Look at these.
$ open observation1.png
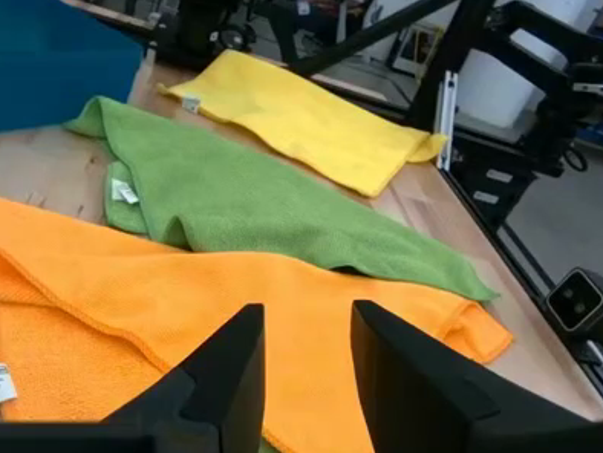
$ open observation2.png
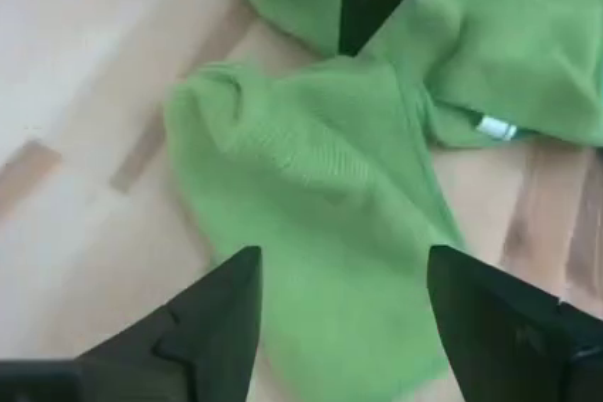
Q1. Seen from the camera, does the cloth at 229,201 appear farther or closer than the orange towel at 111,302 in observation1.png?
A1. farther

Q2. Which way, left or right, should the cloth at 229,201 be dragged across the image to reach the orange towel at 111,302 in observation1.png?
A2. left

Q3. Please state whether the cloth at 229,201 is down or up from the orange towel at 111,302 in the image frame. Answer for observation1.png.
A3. up

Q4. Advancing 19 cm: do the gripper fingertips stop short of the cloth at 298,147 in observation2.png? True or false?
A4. false

